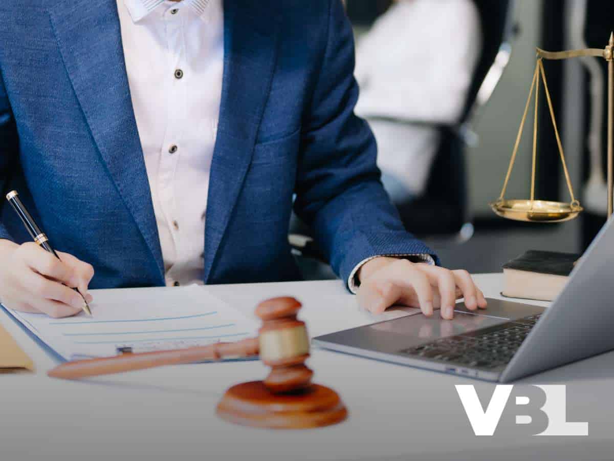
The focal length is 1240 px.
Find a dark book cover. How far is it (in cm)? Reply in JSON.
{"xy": [544, 262], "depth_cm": 146.3}
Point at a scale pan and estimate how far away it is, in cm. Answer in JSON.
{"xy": [536, 211], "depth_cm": 148.5}
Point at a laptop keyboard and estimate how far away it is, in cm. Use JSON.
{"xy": [479, 344], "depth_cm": 118.6}
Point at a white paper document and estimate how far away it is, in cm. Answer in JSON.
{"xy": [140, 322], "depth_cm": 127.9}
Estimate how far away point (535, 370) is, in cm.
112.9
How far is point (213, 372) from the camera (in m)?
1.138
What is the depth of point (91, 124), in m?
1.573
